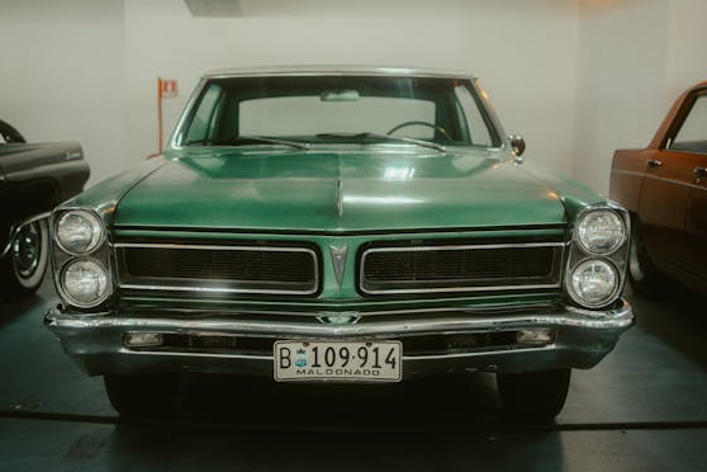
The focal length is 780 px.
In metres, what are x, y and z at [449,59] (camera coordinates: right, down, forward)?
(1.22, -2.26, 9.98)

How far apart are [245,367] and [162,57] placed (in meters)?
8.18

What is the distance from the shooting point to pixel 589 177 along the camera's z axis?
958 centimetres

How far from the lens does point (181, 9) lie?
9753mm

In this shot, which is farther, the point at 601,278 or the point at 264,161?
the point at 264,161

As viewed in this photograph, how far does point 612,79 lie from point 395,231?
7.17m

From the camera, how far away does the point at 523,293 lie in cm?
245

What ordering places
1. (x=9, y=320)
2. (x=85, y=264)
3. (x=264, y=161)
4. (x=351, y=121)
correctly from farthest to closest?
(x=351, y=121) → (x=9, y=320) → (x=264, y=161) → (x=85, y=264)

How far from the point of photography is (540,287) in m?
2.46

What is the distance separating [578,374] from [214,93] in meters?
2.10

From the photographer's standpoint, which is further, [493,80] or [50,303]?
[493,80]

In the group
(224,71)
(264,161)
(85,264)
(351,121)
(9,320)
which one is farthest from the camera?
(351,121)

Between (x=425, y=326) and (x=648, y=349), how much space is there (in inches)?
84.7

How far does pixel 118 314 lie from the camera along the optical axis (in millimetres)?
2365

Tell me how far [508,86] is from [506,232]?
8089 mm

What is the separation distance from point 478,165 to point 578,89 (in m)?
7.54

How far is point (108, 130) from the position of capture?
1003 cm

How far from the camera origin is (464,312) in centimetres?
239

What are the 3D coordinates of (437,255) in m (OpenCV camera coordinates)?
(0.26, 0.06, 2.40)

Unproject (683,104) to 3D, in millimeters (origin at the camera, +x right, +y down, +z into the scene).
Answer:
(1937, -771, 4628)

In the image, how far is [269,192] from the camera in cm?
248

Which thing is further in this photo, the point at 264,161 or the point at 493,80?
the point at 493,80

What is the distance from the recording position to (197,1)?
9.08m
